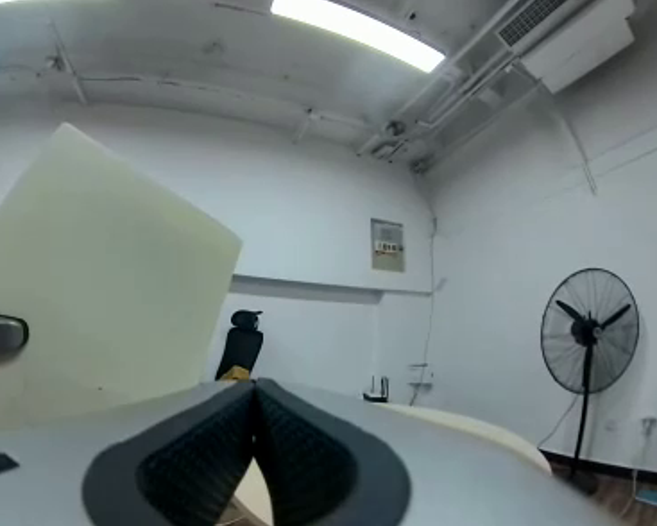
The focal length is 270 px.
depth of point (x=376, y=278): 9.0ft
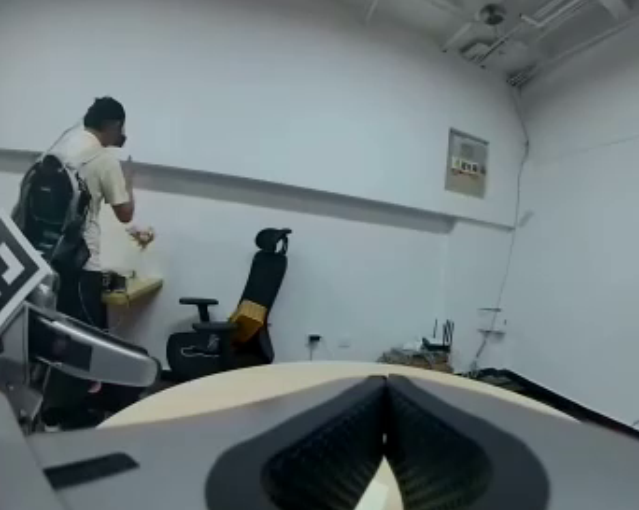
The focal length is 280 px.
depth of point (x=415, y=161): 6.4ft
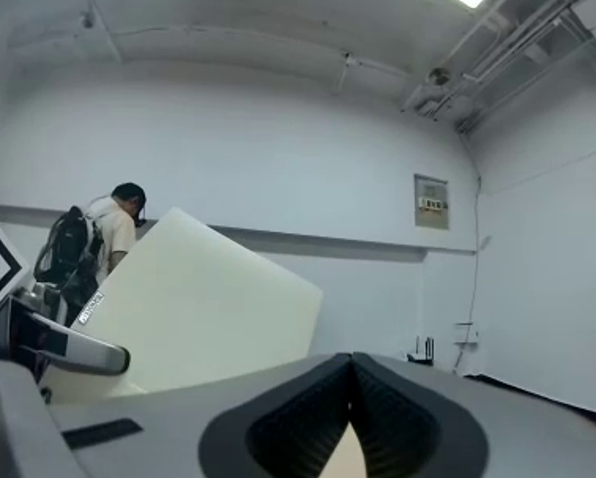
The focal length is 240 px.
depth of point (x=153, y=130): 6.0ft
